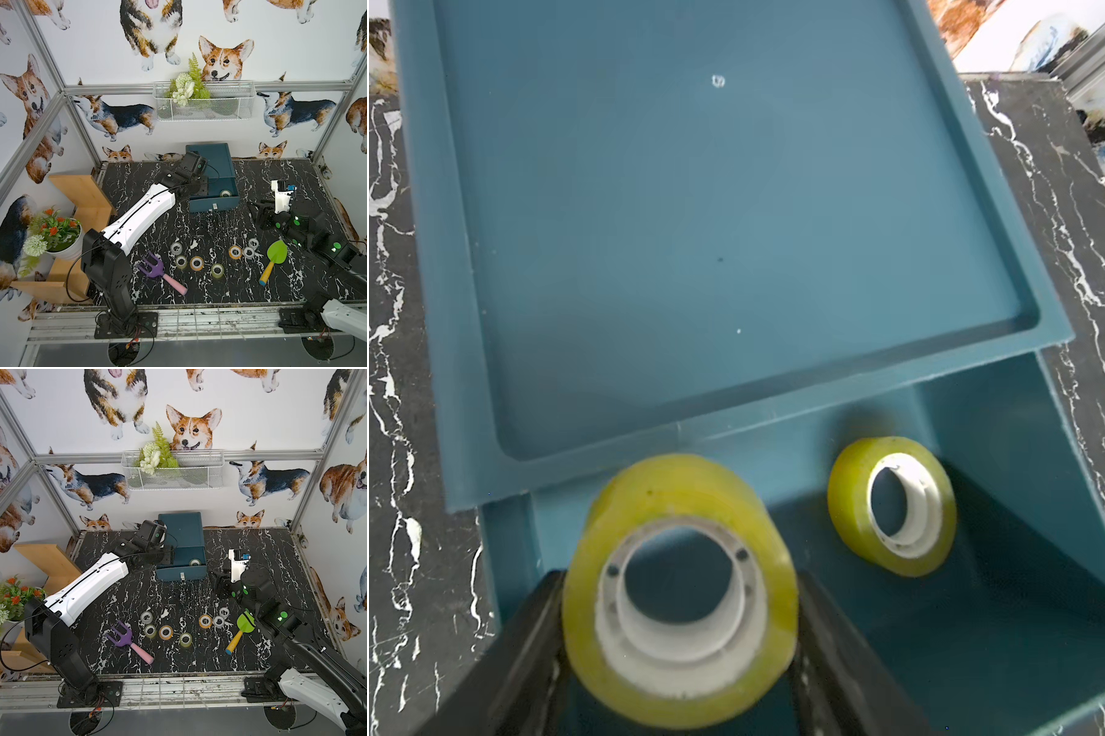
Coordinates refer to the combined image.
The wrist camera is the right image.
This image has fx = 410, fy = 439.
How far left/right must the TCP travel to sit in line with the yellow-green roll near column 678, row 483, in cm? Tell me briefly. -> Close to 0.1 centimetres to the left.
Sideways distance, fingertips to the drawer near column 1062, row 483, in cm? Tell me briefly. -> Just about 13.0 centimetres to the right.
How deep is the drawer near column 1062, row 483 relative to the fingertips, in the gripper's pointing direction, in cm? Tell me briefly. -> About 4.5 centimetres, forward only.
